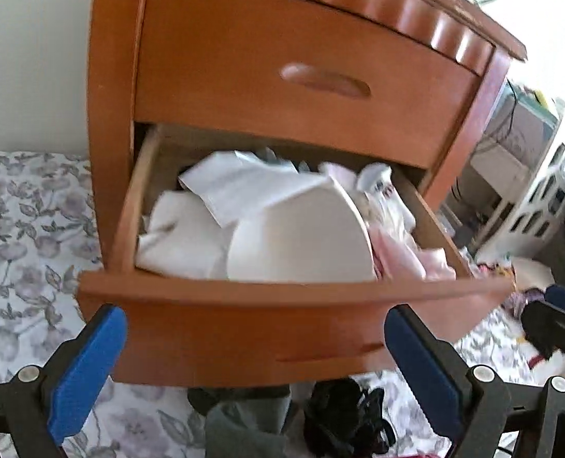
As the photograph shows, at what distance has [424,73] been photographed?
11.94 inches

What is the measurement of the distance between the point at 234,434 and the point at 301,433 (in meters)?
0.11

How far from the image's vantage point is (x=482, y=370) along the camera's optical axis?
6.9 centimetres

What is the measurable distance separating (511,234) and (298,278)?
796 millimetres

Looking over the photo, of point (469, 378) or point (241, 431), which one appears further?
point (241, 431)

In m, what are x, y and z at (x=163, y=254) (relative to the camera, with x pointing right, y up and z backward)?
(-0.106, -0.024, -0.271)

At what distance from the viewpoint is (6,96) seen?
1.587 feet

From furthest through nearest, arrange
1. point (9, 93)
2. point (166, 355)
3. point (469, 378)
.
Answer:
point (9, 93), point (166, 355), point (469, 378)

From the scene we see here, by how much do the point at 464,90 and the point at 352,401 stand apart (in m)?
0.42

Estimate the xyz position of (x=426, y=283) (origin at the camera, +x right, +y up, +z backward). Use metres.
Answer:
(0.112, -0.042, -0.227)

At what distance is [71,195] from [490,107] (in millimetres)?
738

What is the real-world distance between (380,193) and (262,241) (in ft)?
0.55

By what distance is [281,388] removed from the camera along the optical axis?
1.105 ft

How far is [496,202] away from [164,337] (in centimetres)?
100.4

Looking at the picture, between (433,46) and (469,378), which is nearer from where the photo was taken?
(469,378)

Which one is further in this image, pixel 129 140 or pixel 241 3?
pixel 129 140

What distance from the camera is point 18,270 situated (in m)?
0.38

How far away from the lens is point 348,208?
0.928ft

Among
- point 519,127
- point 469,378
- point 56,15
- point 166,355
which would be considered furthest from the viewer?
point 519,127

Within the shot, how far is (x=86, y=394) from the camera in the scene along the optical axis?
69mm

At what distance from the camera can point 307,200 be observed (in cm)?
28.5

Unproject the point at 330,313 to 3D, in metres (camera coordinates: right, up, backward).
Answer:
(0.032, -0.055, -0.202)

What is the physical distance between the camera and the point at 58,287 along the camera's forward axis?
389 mm
